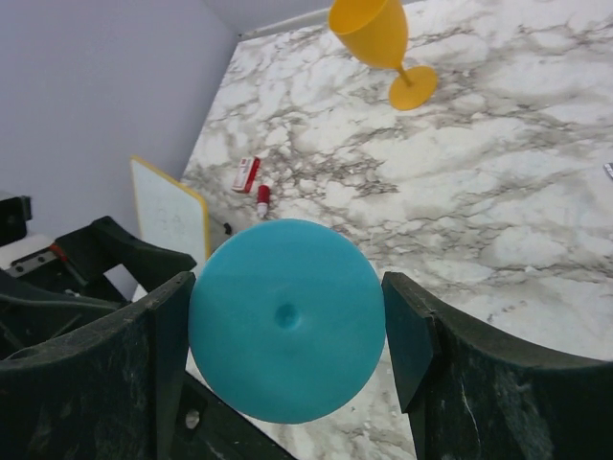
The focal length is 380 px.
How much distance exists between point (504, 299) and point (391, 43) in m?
0.319

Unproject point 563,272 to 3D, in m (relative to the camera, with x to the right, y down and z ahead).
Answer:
(0.255, 0.041, 0.373)

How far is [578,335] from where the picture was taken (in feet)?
1.150

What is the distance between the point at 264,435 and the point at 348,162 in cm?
41.4

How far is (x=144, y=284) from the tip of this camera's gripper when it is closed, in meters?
0.279

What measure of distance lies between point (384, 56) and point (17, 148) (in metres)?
0.655

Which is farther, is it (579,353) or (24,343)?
(579,353)

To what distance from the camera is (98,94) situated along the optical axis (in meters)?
0.751

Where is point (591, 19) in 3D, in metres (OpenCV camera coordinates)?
(0.329, -0.247, 0.435)

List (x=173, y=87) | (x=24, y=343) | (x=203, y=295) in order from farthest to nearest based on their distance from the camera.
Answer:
(x=173, y=87) → (x=24, y=343) → (x=203, y=295)

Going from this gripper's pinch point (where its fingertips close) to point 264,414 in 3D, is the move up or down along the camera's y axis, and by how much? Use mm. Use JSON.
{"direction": "down", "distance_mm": 44}

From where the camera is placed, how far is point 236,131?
2.600ft

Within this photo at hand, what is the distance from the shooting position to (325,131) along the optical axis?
0.635 metres

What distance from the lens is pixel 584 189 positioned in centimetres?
38.4

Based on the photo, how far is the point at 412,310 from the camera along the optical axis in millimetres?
104

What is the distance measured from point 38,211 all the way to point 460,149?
749 millimetres

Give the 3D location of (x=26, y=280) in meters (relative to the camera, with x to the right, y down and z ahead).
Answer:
(-0.236, 0.040, 0.312)

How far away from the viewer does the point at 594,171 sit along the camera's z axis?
15.13 inches

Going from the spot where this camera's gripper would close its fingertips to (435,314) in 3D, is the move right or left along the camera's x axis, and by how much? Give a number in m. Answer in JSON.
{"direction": "right", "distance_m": 0.039}

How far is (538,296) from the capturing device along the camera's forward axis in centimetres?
37.9

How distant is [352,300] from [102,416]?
0.274ft

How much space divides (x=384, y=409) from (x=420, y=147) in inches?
13.34

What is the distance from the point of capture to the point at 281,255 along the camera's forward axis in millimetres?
136

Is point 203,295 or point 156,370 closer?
point 156,370

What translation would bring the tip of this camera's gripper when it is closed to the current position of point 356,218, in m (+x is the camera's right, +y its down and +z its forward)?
(0.076, -0.037, 0.393)

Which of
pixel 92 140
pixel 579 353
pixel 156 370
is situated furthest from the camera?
pixel 92 140

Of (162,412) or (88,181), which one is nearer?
(162,412)
